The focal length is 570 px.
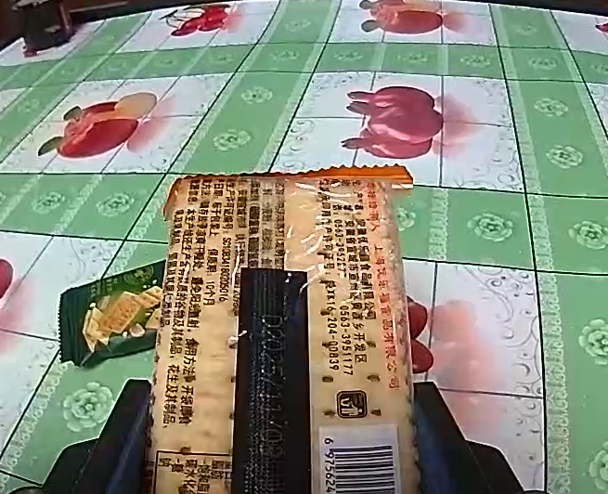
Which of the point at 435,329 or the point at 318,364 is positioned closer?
the point at 318,364

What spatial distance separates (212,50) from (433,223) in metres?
0.286

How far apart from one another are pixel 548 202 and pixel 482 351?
4.26 inches

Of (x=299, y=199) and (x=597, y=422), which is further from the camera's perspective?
(x=597, y=422)

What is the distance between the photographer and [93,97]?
17.00 inches

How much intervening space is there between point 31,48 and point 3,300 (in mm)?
400

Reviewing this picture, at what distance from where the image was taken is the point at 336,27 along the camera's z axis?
0.478 metres

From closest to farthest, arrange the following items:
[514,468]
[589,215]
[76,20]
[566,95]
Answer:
[514,468] → [589,215] → [566,95] → [76,20]

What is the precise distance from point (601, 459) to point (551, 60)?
330 millimetres

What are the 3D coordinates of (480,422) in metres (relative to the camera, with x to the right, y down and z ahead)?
(0.064, 0.064, 0.194)

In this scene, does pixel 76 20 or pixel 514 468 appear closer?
pixel 514 468

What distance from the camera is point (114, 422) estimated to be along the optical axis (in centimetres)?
10.0

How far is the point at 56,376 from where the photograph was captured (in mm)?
226

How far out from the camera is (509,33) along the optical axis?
444 millimetres

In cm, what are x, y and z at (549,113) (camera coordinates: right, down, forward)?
(16.3, -8.8, 34.7)

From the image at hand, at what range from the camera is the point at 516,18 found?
0.470 metres

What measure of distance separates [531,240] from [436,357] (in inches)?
3.44

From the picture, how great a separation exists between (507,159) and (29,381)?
0.277 meters

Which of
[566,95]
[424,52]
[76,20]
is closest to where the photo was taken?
[566,95]

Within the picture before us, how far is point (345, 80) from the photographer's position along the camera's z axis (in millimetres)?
400

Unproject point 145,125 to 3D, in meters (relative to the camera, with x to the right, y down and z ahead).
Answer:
(-0.110, -0.085, 0.381)

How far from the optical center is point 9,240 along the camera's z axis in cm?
30.0

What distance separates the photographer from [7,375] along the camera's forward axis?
22.7 centimetres
